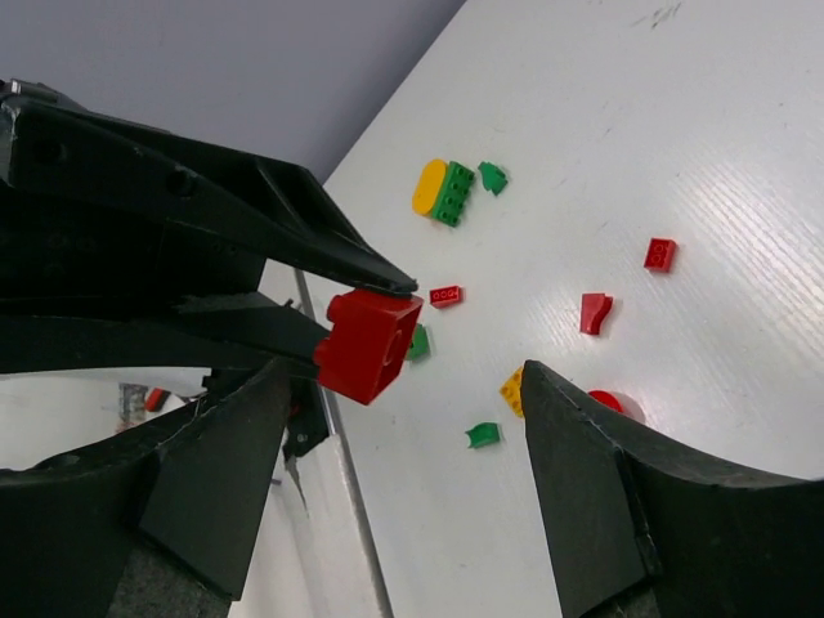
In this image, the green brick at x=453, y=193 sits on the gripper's right.
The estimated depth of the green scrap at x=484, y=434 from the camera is 0.46 m.
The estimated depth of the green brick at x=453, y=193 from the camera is 0.54 m.
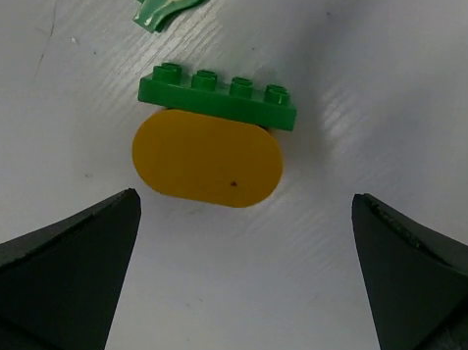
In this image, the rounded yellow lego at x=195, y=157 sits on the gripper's left.
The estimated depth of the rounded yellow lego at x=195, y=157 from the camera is 0.16 m.
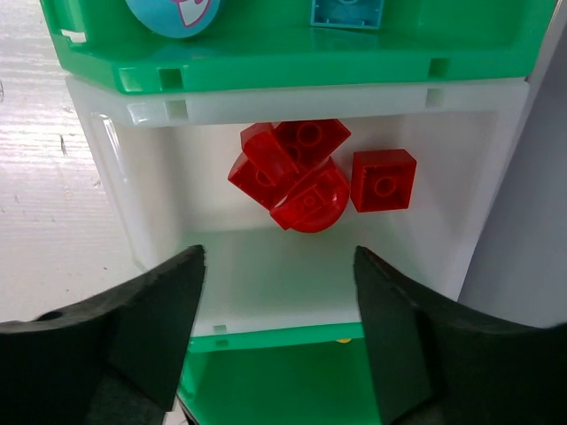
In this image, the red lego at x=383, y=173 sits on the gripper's right.
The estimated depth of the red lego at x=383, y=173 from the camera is 0.20 m.
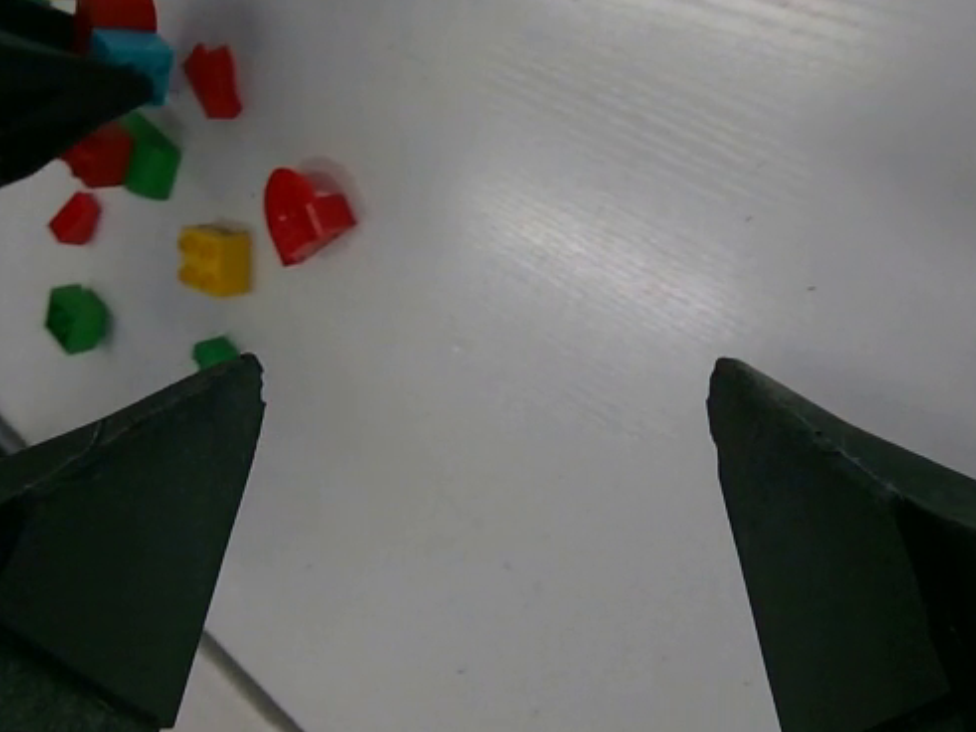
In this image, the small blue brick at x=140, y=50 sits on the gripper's left.
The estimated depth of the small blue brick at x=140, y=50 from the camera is 0.36 m.
